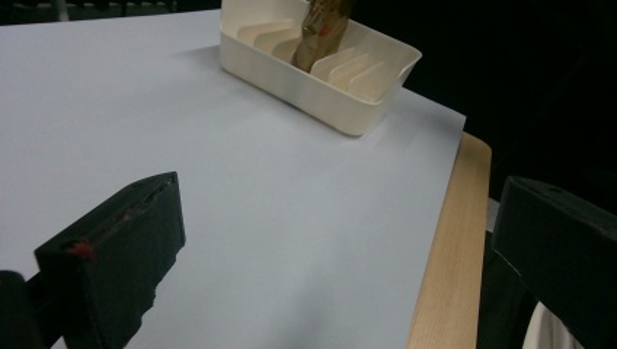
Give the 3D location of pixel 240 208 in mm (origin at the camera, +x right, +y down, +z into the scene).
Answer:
(-52, 26, 243)

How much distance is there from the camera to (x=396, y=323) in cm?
20.5

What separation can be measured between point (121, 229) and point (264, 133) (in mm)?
274

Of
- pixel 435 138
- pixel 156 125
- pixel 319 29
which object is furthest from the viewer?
pixel 435 138

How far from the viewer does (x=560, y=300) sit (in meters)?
0.07

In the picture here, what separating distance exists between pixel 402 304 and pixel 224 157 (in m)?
0.19

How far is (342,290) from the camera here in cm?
21.3

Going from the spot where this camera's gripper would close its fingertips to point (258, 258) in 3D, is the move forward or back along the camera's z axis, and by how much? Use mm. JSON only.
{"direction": "forward", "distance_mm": 100}

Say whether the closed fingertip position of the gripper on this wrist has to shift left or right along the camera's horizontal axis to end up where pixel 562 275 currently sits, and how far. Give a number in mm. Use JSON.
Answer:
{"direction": "right", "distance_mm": 44}

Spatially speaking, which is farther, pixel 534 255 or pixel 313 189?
pixel 313 189

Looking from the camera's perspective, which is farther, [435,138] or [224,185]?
[435,138]

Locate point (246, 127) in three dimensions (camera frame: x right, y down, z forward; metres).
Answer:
(-0.065, -0.050, 0.330)

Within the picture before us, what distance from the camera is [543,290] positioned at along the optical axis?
70mm

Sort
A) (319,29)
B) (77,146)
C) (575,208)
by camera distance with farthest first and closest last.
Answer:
(319,29), (77,146), (575,208)

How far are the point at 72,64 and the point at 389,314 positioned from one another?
384 millimetres

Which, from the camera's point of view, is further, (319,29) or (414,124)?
(414,124)

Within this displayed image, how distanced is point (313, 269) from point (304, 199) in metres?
0.07

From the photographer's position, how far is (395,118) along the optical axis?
45.5 cm

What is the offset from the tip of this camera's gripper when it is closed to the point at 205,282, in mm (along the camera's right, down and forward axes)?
(-72, 58, 77)

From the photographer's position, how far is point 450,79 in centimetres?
63.3

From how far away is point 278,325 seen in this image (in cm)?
18.3

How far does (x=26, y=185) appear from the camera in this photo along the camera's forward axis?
0.673ft

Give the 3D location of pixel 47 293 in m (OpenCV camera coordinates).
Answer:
(-0.044, 0.020, 0.053)

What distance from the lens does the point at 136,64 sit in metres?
0.36

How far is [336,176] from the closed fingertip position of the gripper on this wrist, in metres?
0.20

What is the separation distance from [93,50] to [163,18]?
0.571 feet

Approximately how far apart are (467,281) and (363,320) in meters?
0.13
